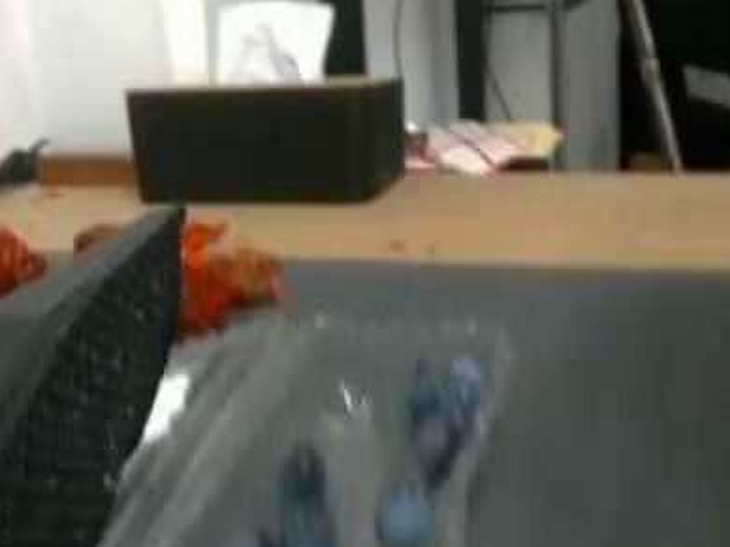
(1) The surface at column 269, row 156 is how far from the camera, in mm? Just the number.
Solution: 795
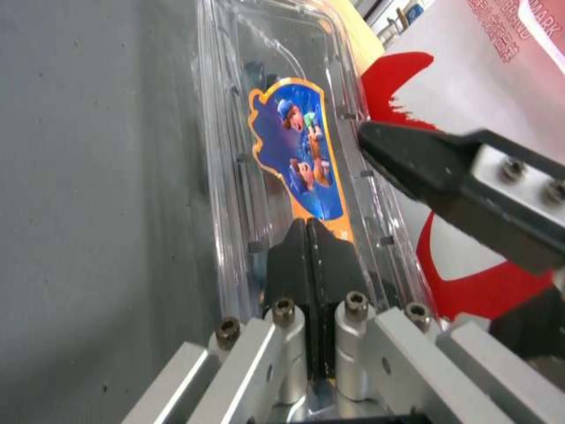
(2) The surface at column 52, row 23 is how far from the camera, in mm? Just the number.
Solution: 122
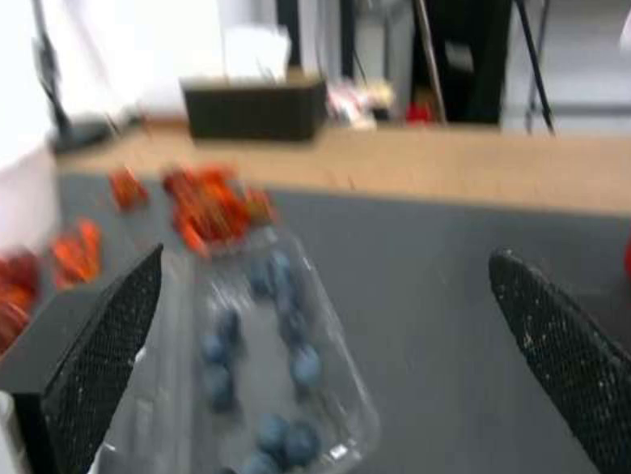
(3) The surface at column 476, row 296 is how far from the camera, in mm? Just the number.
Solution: 324
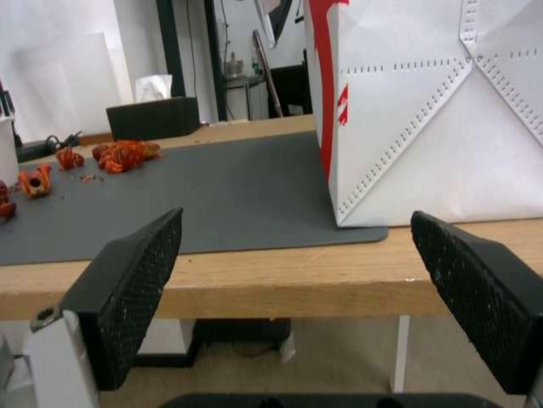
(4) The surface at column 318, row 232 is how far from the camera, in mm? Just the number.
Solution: 234
